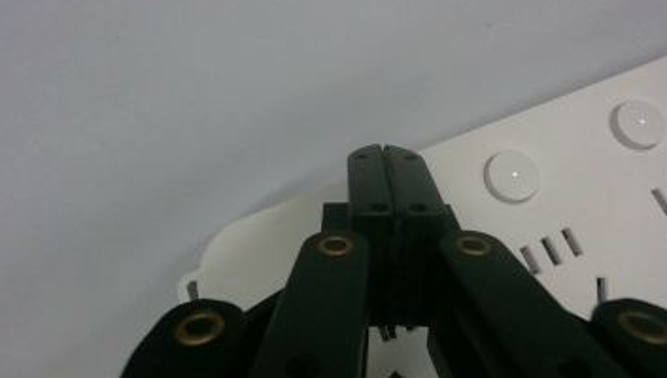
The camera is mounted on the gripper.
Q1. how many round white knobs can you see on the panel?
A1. there are two round white knobs.

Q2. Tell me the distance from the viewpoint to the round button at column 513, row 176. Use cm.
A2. ~11.3 centimetres

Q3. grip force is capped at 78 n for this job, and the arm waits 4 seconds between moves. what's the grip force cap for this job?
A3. 78 n

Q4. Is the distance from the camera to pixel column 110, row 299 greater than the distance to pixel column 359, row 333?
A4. yes

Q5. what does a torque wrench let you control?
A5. how tightly a bolt is turned

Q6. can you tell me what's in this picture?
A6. a closed black robot gripper is held over a white panel with round raised pieces and small slots, lying on a plain pale surface.

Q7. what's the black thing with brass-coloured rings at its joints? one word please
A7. gripper

